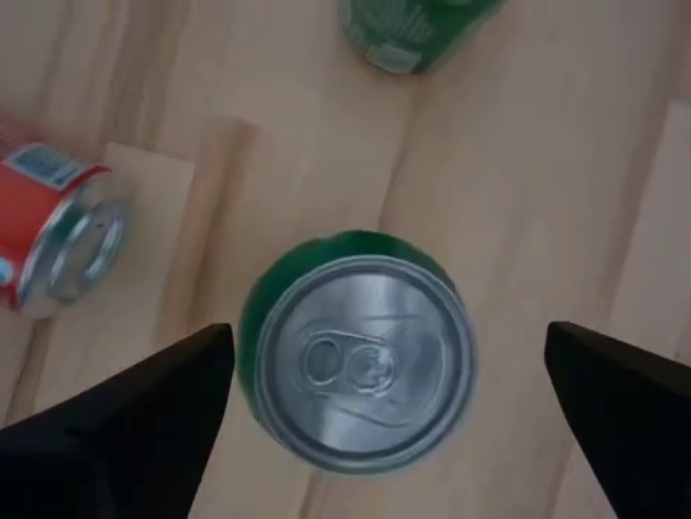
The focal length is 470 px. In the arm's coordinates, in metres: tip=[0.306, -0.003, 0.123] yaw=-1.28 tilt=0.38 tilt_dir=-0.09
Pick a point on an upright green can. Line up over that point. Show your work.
Upright green can: pixel (362, 359)
Where the gripper would land: (383, 344)
Offset right in the picture ≈ -0.005 m
Offset up in the picture ≈ -0.004 m
Picture right, in the arm's axes = (cos(yaw), sin(yaw)) = (cos(-1.28), sin(-1.28)) = (0.287, -0.958)
Picture up, in the arm's axes = (-sin(yaw), cos(yaw)) = (0.958, 0.287)
Move = offset right × picture right + offset up × picture up = -0.005 × (0.287, -0.958) + (-0.004) × (0.958, 0.287) = (-0.005, 0.004) m
Goal = tip + move = (0.306, -0.003) + (-0.005, 0.004) = (0.301, 0.001) m
Distance to move = √((-0.005)² + 0.004²) = 0.006 m
Lined up before moving (within 0.02 m)? 0.006 < 0.02, so yes
